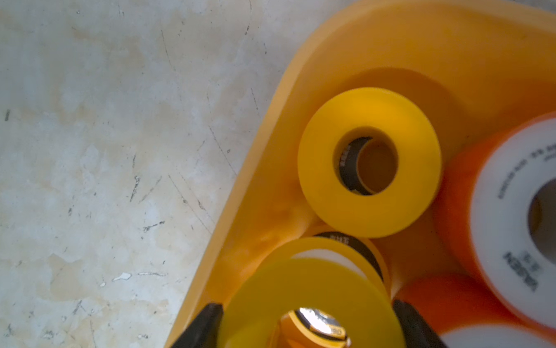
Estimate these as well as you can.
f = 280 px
<question>Depth reading at pixel x=133, y=252? Give it in mm.</question>
<answer>194 millimeters.</answer>
<question>I'm trying to figure out how much farther back pixel x=178, y=134 is than pixel x=436, y=329. Any idea? Give it in mm.</question>
<answer>93 millimeters.</answer>
<question>Relative to the camera, is pixel x=151, y=225 nearer than pixel x=523, y=134? True or false?</question>
<answer>False.</answer>
<question>Which is the more distant of pixel x=179, y=61 and pixel x=331, y=198?</question>
<answer>Pixel x=179, y=61.</answer>
<question>what is distance between pixel x=523, y=134 and pixel x=133, y=252
Give it in mm.</question>
<answer>218 millimeters.</answer>
<question>How far is pixel x=331, y=198 from pixel x=178, y=134? Give it in mm.</question>
<answer>122 millimeters.</answer>
